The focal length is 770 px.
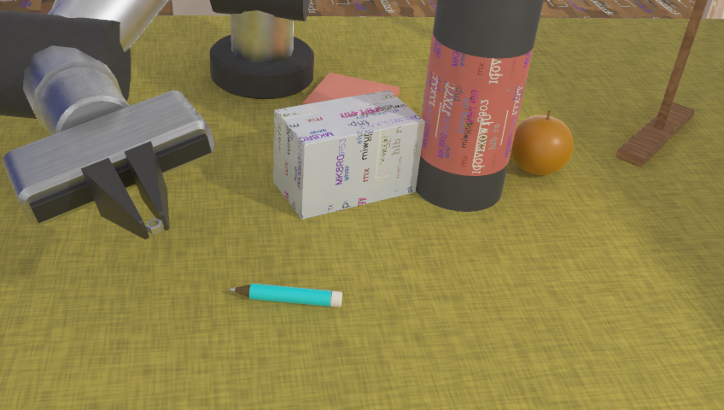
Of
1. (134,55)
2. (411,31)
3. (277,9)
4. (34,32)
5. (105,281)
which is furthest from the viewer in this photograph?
(411,31)

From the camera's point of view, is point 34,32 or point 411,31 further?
point 411,31

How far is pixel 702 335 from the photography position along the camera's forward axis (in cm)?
61.0

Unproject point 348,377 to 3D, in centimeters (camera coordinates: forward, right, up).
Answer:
(54.5, -0.9, -12.1)

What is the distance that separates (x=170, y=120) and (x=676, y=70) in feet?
1.795

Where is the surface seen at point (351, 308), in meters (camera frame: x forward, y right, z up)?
(0.604, -0.008, -0.081)

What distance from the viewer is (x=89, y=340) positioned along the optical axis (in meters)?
0.555

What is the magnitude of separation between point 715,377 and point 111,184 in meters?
0.455

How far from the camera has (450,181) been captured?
0.709 m

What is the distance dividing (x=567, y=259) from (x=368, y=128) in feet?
0.684

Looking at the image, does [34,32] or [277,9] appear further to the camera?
[277,9]

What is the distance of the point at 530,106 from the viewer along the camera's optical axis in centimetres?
91.6

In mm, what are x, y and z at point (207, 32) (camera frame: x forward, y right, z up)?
(1021, -203, 227)

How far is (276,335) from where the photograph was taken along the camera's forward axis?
1.882 feet

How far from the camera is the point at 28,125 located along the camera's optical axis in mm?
793

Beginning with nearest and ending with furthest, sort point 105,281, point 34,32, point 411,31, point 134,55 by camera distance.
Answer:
point 105,281, point 34,32, point 134,55, point 411,31

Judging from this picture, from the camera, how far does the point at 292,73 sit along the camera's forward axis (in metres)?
0.871

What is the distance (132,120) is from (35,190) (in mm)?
89

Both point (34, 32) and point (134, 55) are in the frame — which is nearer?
point (34, 32)

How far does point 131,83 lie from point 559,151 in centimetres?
48.3

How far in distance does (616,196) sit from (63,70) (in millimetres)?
523

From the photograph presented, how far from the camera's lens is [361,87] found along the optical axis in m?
0.903

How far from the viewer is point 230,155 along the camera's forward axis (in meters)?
0.776
